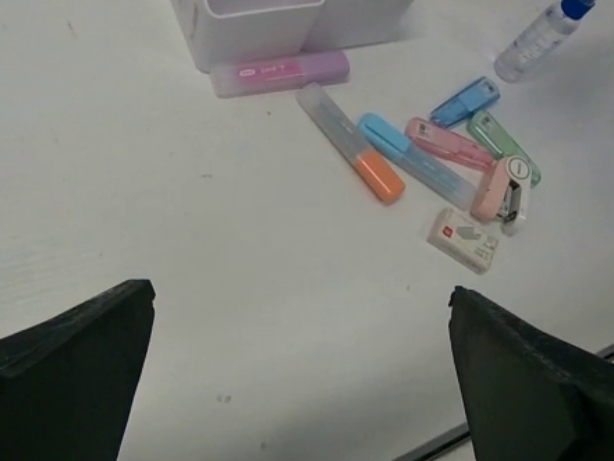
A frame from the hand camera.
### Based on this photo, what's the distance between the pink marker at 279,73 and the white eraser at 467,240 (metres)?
0.204

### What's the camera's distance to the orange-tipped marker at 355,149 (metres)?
0.440

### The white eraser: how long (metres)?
0.057

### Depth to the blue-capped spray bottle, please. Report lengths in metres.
0.472

